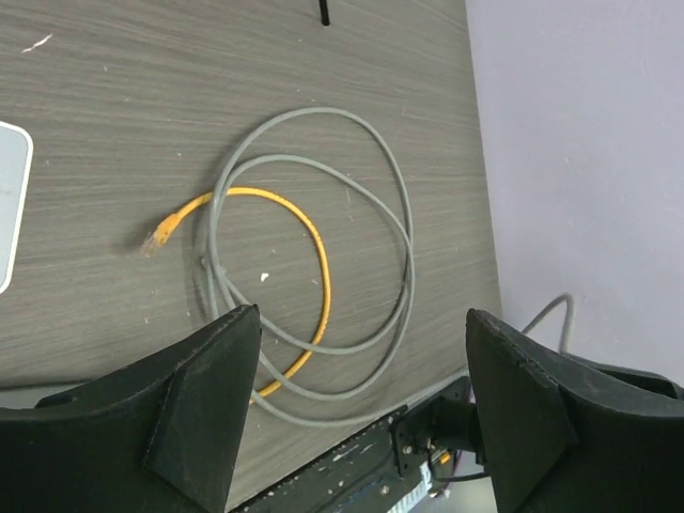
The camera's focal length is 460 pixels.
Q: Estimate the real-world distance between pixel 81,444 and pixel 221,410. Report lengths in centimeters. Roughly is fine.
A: 6 centimeters.
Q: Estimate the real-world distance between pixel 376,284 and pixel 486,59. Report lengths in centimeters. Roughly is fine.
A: 51 centimeters.
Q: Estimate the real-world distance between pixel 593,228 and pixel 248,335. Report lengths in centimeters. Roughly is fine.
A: 75 centimeters.
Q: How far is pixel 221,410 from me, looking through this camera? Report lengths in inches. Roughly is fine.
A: 4 inches.
